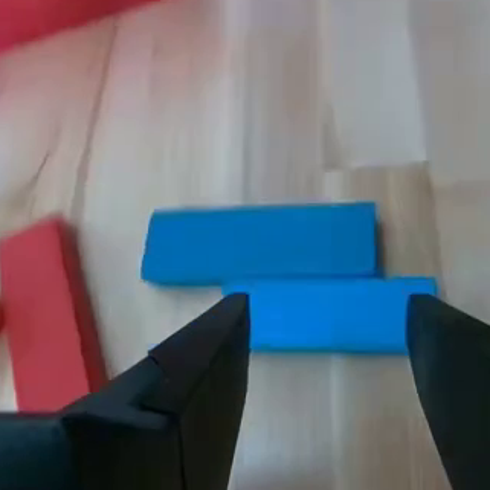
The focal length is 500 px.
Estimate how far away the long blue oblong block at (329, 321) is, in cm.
17.1
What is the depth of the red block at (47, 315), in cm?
18.5
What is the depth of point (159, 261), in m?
0.191
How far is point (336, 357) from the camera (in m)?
0.179
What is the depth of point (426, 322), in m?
0.094
